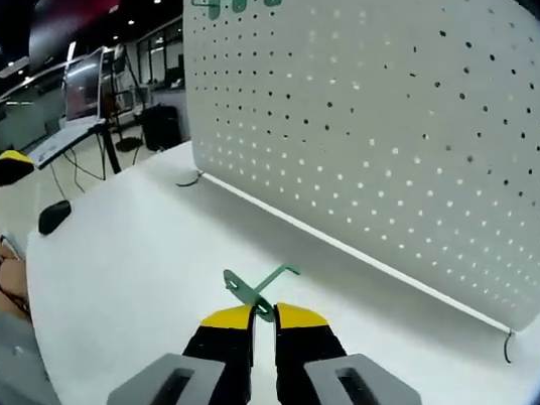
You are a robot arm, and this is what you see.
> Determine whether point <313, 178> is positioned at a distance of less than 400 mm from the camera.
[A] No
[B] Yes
B
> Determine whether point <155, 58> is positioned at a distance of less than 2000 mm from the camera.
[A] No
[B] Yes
A
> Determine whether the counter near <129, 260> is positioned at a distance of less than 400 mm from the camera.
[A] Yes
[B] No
A
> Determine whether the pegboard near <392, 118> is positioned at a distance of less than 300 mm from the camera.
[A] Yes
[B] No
A
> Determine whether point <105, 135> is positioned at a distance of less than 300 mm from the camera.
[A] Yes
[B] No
B
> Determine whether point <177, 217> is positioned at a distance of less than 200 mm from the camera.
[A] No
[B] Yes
A
